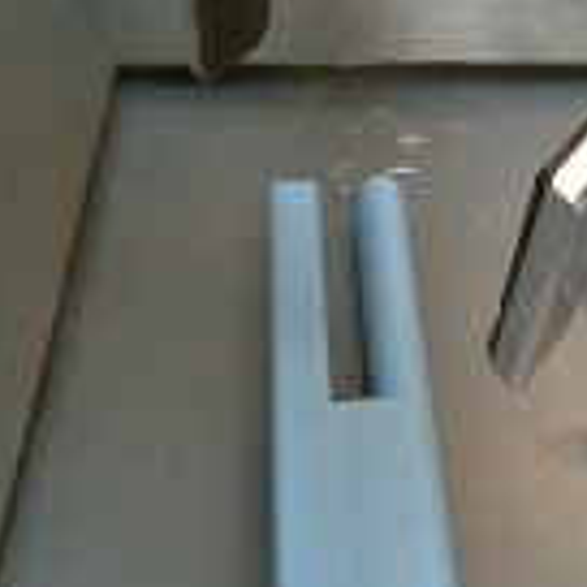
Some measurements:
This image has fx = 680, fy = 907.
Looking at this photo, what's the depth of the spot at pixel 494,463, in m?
0.223
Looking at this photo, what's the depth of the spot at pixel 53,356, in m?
0.251
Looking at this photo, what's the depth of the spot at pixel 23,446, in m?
0.233
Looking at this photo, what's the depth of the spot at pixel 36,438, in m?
0.235
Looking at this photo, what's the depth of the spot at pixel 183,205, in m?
0.285
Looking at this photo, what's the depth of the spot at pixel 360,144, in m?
0.298
